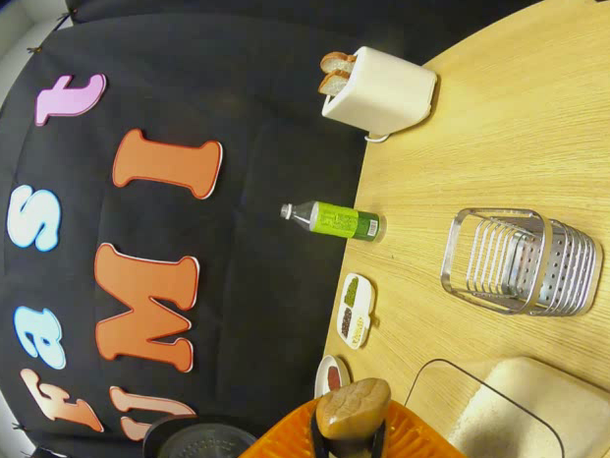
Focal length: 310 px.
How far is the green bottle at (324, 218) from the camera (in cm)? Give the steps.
Actual size ≈ 19.2 cm
Edges: (281, 211), (379, 227)
Apparent size = √((379 − 281)² + (227 − 211)²) = 99 px
Depth = focal length × actual size ÷ apparent size = 310 × 19.2 ÷ 99 = 60.1 cm
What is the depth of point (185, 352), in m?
0.79
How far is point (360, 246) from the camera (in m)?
0.74
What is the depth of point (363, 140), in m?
0.83
